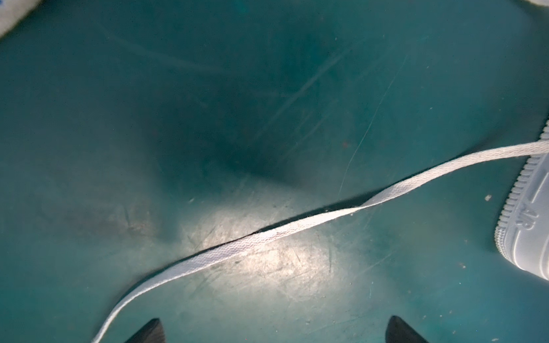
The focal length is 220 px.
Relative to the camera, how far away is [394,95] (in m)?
0.144

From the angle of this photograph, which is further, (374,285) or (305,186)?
(374,285)

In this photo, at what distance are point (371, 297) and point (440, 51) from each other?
0.172m

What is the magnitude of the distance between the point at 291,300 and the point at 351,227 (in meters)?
0.067

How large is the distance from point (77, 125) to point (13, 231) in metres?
0.061

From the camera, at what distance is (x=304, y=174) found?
5.48 inches

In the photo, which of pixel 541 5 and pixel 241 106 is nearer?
pixel 241 106

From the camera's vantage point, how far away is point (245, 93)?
12.1cm

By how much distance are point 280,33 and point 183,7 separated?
46 mm

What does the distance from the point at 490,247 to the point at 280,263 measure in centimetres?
20.5

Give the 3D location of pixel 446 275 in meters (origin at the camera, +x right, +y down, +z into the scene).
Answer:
(0.157, 0.089, 0.193)

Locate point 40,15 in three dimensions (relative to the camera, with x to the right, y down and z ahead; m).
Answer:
(-0.094, -0.059, 0.097)

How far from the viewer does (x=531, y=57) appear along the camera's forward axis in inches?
6.54

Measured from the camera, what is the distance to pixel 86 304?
0.124m

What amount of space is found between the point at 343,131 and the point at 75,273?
172mm

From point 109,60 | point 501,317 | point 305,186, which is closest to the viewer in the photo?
point 109,60

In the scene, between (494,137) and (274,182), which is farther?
(494,137)

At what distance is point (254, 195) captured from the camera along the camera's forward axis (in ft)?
0.439

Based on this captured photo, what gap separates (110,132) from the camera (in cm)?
11.2

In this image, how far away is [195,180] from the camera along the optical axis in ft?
0.408

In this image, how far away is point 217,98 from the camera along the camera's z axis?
0.119 metres

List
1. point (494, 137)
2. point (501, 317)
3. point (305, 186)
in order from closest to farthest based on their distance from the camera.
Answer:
point (305, 186)
point (494, 137)
point (501, 317)

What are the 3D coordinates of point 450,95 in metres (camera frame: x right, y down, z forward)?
(0.119, -0.047, 0.155)
